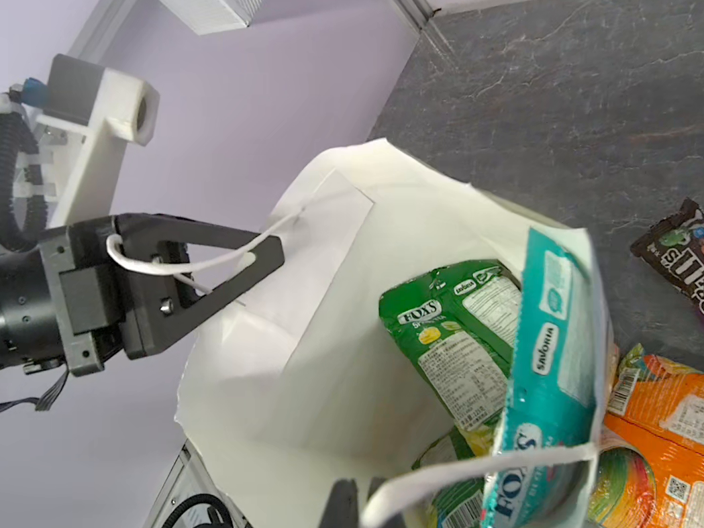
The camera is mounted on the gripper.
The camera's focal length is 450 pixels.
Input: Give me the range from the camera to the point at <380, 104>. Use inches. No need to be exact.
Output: 31 in
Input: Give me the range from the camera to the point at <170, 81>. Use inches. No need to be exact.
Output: 23 in
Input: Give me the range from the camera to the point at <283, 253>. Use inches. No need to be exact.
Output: 10 in
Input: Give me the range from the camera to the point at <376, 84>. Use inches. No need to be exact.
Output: 31 in
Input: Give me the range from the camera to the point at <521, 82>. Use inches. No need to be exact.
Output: 22 in
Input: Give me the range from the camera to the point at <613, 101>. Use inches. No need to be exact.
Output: 19 in
